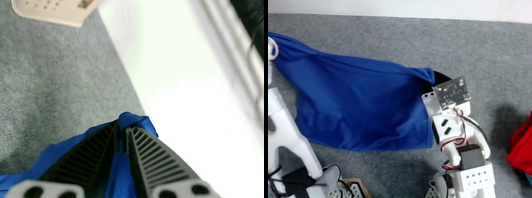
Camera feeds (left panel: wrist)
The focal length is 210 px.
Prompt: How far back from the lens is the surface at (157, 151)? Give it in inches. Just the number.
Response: 4

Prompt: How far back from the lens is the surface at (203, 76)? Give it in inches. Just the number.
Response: 17

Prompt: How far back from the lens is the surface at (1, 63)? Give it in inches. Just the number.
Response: 12

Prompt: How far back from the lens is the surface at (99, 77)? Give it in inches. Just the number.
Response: 17

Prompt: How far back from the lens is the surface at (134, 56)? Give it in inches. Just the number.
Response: 20

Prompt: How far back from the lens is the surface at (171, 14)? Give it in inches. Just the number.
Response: 18

